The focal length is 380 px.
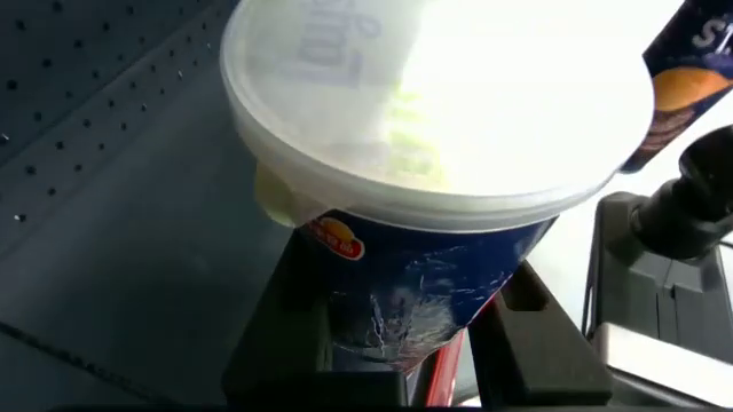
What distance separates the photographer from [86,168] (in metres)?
0.297

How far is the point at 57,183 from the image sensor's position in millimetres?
278

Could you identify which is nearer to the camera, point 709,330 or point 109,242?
point 109,242

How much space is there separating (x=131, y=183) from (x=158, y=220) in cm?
4.6

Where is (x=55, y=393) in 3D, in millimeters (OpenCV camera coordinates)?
(-178, 100, 218)

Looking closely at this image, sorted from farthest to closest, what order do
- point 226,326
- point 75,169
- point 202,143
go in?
point 202,143
point 75,169
point 226,326

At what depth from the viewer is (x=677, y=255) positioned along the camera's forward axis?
460 millimetres

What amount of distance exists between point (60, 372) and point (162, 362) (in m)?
0.056

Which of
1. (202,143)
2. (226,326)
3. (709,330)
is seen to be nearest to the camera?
(226,326)

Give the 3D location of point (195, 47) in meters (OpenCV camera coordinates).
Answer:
(-0.174, -0.172, 0.382)

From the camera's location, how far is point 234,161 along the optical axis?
0.327 metres

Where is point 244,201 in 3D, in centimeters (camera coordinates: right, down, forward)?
(-9.8, -1.2, 30.4)

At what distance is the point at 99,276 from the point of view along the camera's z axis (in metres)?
0.257

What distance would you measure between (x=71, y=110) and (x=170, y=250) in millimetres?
125

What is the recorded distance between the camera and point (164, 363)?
0.760 feet

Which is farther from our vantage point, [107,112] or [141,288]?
[107,112]

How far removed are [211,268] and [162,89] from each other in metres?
0.197

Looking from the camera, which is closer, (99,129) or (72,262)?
(72,262)

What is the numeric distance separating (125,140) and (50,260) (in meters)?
0.119

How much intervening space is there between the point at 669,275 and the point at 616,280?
65mm

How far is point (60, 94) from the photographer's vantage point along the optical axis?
263 mm

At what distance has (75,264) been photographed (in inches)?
10.21

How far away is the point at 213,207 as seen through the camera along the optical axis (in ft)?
0.979
